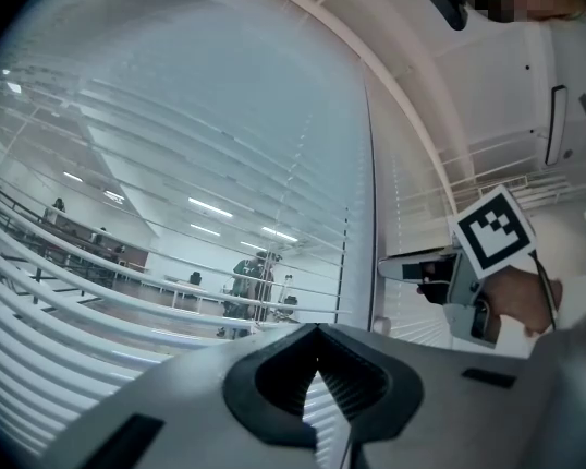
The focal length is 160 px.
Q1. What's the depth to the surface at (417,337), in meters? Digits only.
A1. 0.37

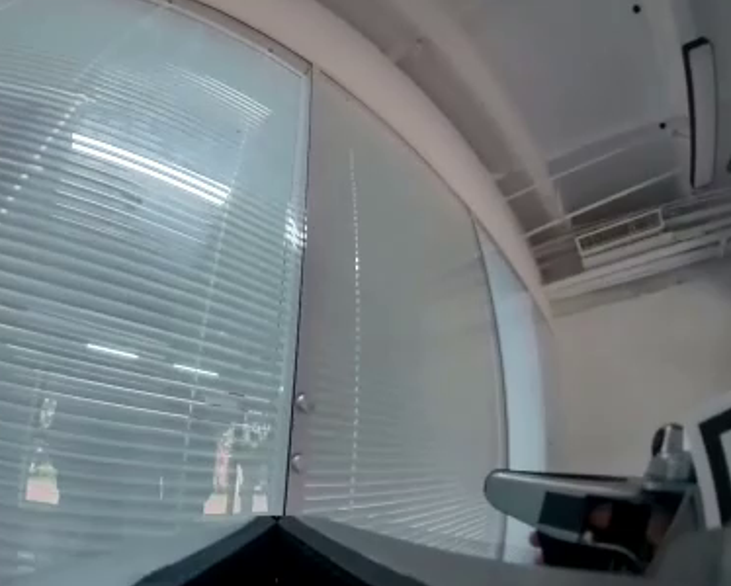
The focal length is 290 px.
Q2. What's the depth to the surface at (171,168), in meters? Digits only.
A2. 0.46

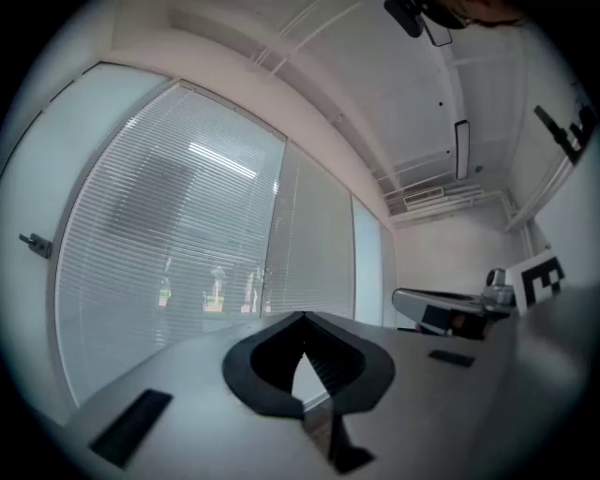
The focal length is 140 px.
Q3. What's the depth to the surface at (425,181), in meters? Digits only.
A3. 2.76

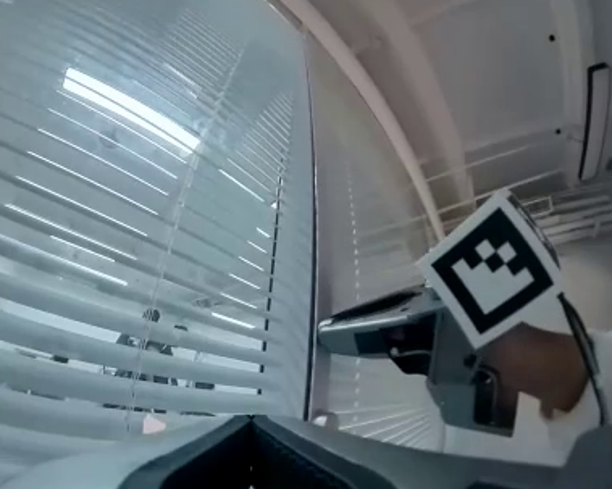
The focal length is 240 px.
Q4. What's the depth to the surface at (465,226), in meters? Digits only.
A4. 0.13

